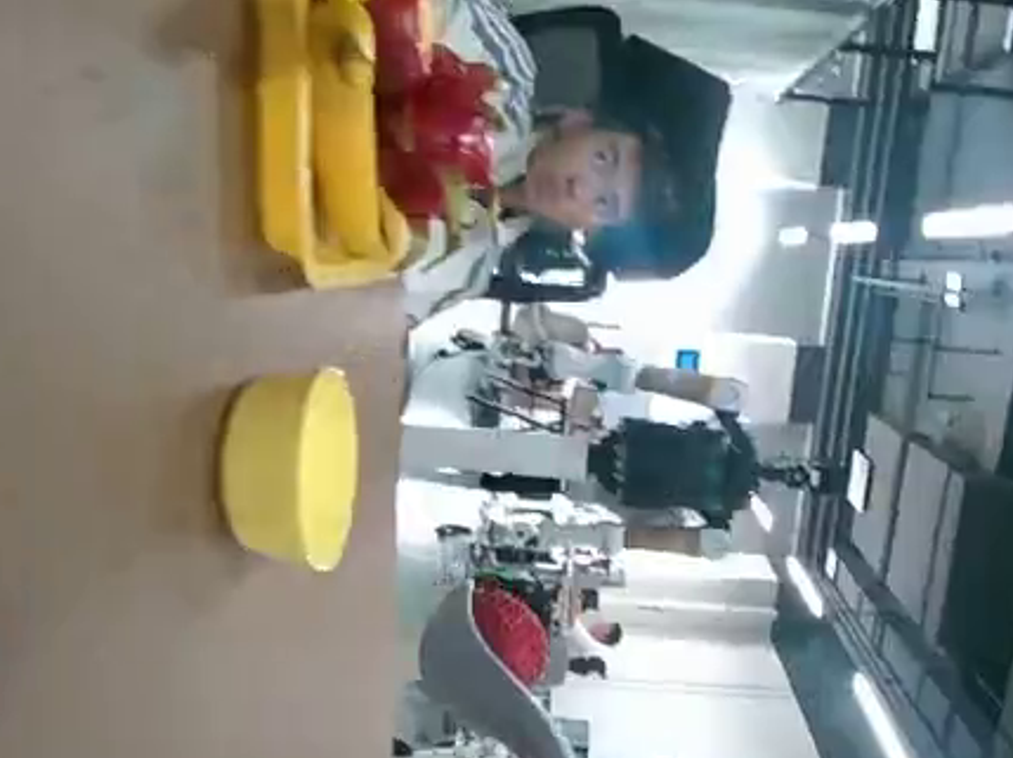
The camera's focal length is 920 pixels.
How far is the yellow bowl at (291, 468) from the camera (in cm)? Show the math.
True span ≈ 10.2 cm
Edges: (288, 374), (288, 560)
Span in the image = 560 − 374 = 186 px
Distance from the camera = focal length × true span ÷ span in the image = 920 × 10.2 ÷ 186 = 50.5 cm
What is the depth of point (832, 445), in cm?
699.4
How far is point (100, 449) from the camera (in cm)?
36.9
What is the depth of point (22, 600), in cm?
32.4
